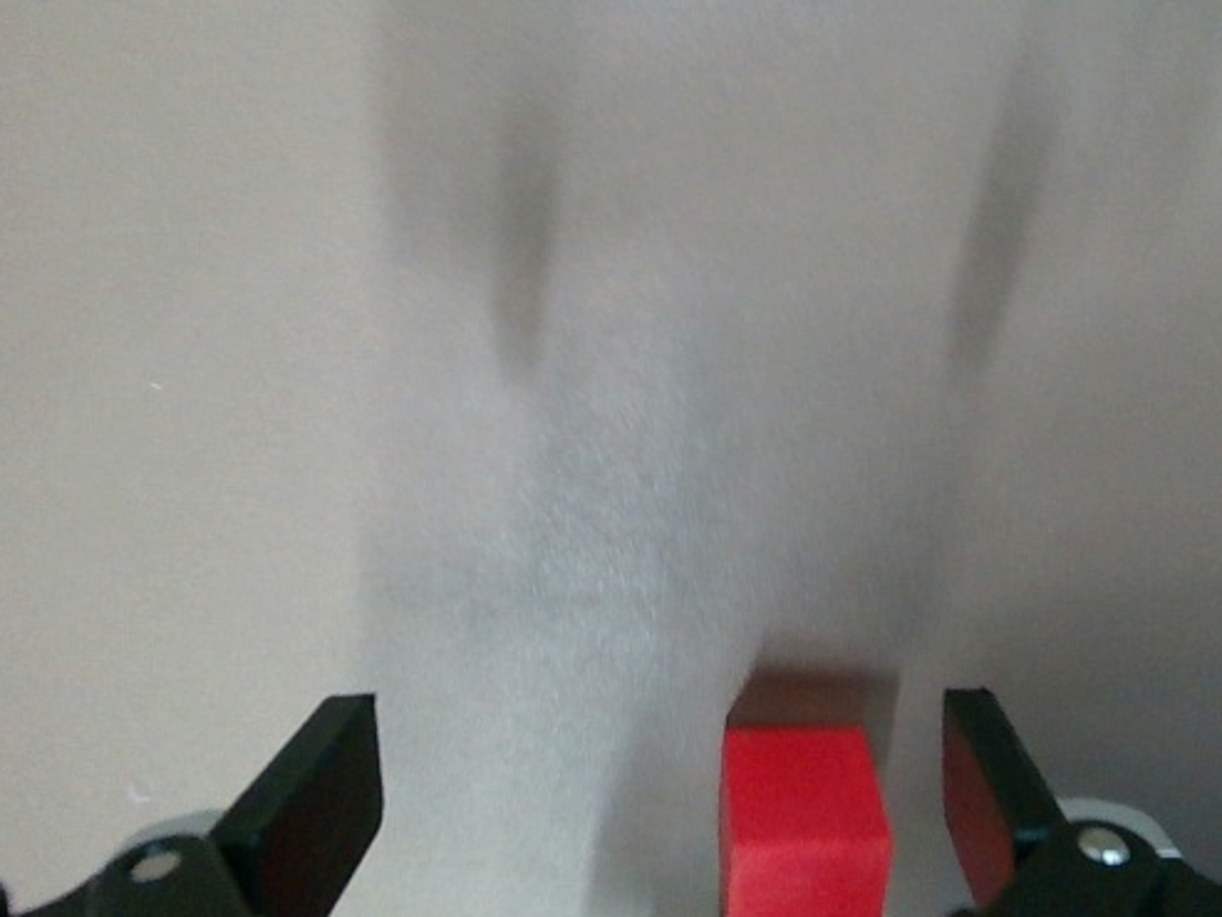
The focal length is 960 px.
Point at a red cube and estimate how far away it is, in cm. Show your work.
Position in the image: (801, 831)
Endpoints: (722, 836), (891, 836)
Size in pixels = 891 - 722 = 169 px
Physical size ≈ 3.4 cm
Depth = focal length · physical size / size in pixels = 960 · 3.4 / 169 = 19.3 cm
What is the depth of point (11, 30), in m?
0.178
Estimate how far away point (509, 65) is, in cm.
18.0
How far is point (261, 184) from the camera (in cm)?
18.8
